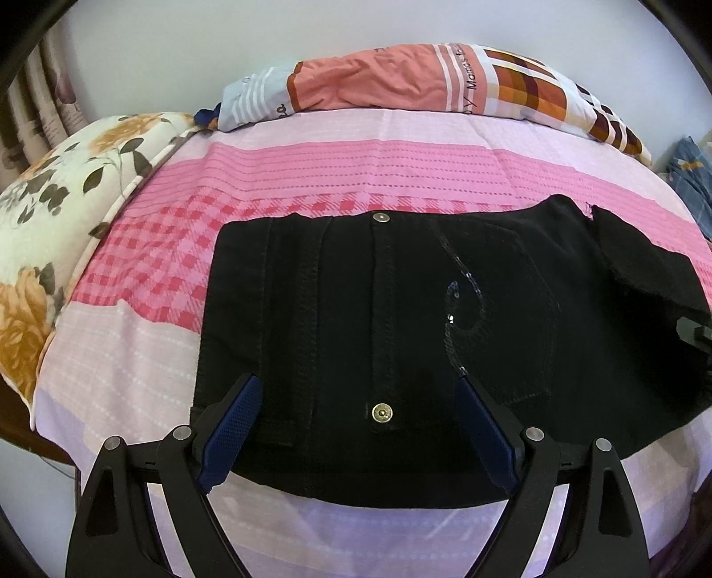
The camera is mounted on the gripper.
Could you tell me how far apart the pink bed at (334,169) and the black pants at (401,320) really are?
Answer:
21.4 cm
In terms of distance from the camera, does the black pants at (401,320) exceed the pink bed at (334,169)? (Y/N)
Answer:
N
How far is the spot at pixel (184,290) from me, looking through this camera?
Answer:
18.5 cm
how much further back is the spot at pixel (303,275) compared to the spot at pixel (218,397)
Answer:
2.6 cm
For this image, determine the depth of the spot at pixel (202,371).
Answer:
12.4 cm
